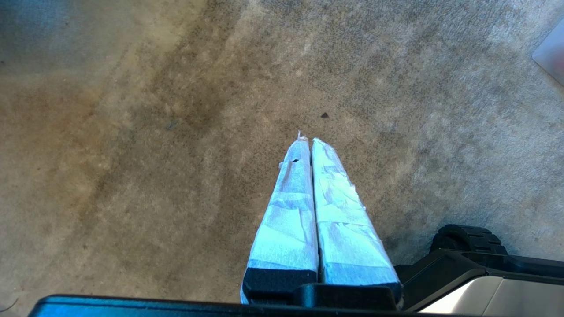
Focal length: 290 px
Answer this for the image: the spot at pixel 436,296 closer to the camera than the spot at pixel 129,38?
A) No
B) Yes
B) Yes
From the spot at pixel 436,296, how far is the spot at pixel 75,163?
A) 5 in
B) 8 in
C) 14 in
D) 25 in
D) 25 in
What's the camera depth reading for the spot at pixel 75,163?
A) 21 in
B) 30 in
A) 21 in
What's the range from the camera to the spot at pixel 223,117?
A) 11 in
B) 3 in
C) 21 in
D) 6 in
C) 21 in
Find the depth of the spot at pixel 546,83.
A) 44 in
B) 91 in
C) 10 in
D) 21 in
D) 21 in
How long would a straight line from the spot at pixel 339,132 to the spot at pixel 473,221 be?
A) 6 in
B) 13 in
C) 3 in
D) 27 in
B) 13 in
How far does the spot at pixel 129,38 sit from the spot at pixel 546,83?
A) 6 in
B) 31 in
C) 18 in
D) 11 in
B) 31 in
